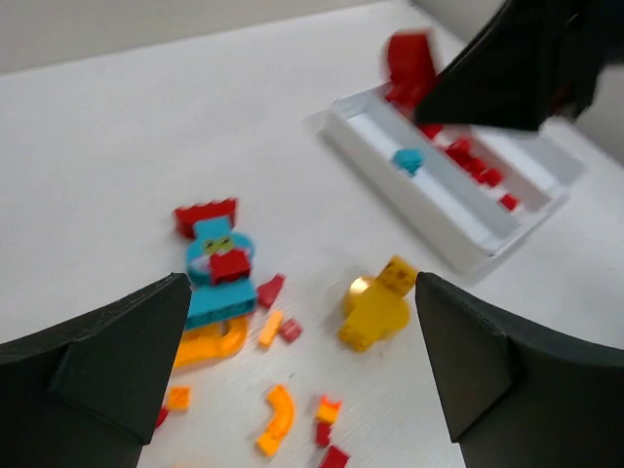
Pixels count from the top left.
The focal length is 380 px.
Prompt: Rejecting the object shown higher in the frame, which of the small red block at <324, 428> or the small red plastic brick at <269, 290> would be chosen?
Response: the small red block

Prompt: Suppose a haze effect is added that grows stronger toward the bottom of the picture; which of the small red block at <324, 428> or the small red plastic brick at <269, 290> looks hazier?
Response: the small red block

